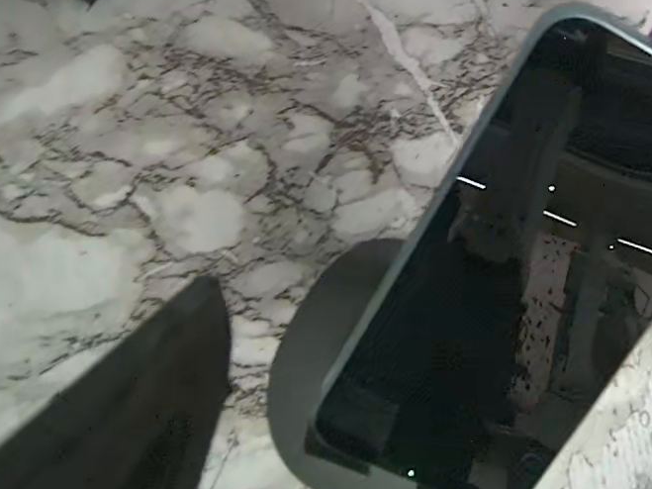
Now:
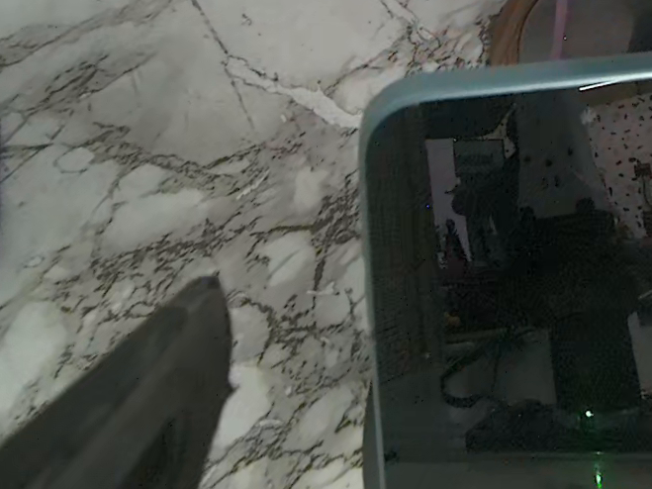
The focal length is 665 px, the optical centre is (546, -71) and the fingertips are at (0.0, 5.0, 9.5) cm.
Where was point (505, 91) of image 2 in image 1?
[640, 48]
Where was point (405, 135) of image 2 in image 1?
[546, 52]
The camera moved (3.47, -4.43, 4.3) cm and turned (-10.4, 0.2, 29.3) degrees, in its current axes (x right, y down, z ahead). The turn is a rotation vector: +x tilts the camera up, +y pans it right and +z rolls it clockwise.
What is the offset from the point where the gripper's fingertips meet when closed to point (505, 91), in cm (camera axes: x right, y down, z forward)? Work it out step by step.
In image 1: (640, 48)
Lens distortion: small
With the camera's turn undone = (640, 48) rotated by (10.4, -0.2, -29.3) degrees = (653, -129)
Parallax in y = -129 - 91 = -220 px
Pixels from centre = -129 - (-71) = -58 px
Depth = (focal length * move down - pixels from centre * move ahead) / parallax = (665 * (-4.43) - (-58) * 4.3) / (-220) = (-2945.95 - (-249.4)) / (-220) = -2696.55 / (-220) = 12.3 cm
Right of the camera ≈ -0.8 cm
Down from the camera ≈ 2.8 cm
From the fingertips = (right, down, depth) - fingertips = (-0.8, 2.8, 12.3) - (0.0, 5.0, 9.5) = (-0.8, -2.2, 2.8) cm
Between the fingers? no
